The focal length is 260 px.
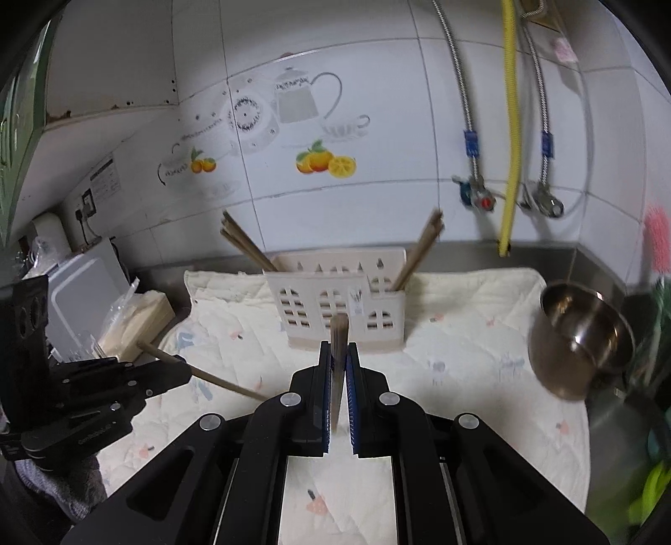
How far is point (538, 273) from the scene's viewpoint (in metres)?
0.38

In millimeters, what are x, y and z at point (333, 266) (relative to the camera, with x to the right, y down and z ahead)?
(-2, -28, 390)

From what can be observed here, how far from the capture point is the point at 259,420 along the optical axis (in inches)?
2.69

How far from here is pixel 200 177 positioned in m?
0.44

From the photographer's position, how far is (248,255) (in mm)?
327

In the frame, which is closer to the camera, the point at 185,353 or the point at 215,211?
the point at 185,353

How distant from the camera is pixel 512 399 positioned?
0.26m

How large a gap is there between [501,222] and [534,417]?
325mm

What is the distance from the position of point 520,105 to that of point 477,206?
21.2 centimetres

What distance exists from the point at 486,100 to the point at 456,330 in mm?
385

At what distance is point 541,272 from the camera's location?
37.9cm

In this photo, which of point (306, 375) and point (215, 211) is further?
point (215, 211)

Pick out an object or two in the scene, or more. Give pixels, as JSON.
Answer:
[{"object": "steel pot", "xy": [583, 336]}]

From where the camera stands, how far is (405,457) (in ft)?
0.18

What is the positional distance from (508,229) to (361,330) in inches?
12.17

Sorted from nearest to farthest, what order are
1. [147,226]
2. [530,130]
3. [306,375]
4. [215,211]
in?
[306,375] → [530,130] → [215,211] → [147,226]

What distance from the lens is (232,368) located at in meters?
0.39

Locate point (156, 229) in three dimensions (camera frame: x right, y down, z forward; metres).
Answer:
(-0.450, -0.140, 0.527)
